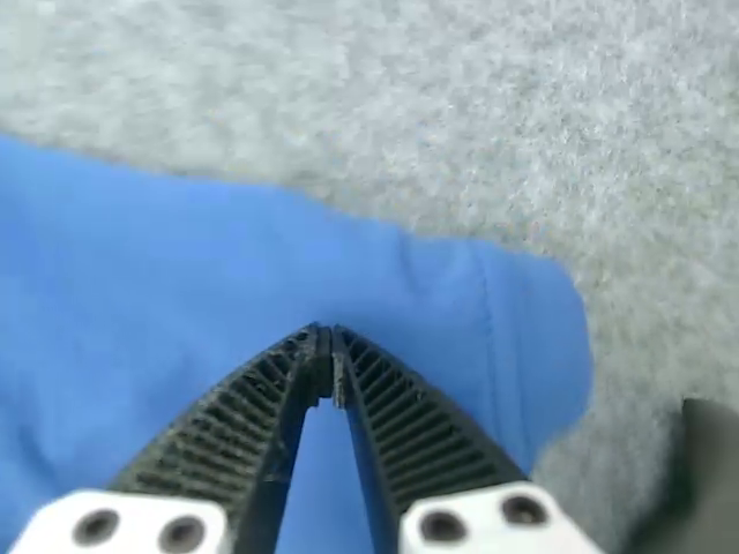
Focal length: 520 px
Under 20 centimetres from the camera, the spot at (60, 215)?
yes
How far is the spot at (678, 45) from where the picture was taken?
15.1 centimetres
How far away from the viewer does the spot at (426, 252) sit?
15.3 centimetres
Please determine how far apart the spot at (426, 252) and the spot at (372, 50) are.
5.9 centimetres
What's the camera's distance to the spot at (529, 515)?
7.8 centimetres
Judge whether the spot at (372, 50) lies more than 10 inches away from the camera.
no
